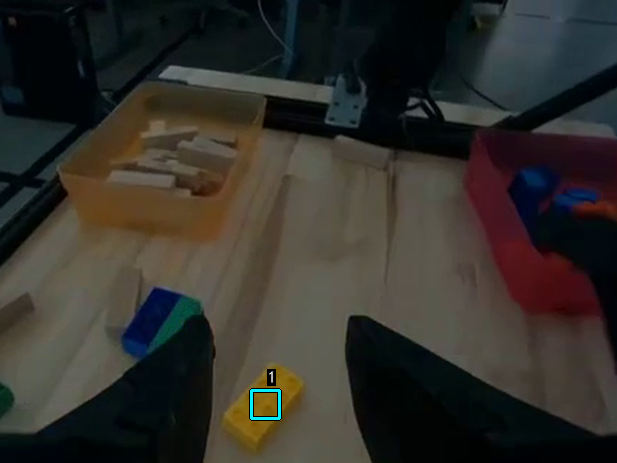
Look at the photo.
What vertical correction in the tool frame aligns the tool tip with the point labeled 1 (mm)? 168 mm down in the wrist view.
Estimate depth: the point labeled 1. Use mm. The point labeled 1 sits about 354 mm away.
